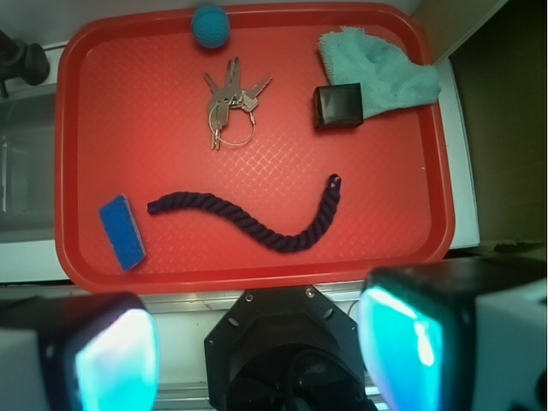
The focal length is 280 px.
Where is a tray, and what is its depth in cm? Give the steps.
Location: (112, 128)
Endpoints: (55, 161), (441, 133)
Apparent span = √((441 − 55)² + (161 − 133)²) = 387 px
True span ≈ 40.2 cm
Distance from the camera = focal length × true span ÷ apparent span = 280 × 40.2 ÷ 387 = 29.1 cm
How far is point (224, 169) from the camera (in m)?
0.290
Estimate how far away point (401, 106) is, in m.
0.283
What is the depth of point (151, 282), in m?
0.273
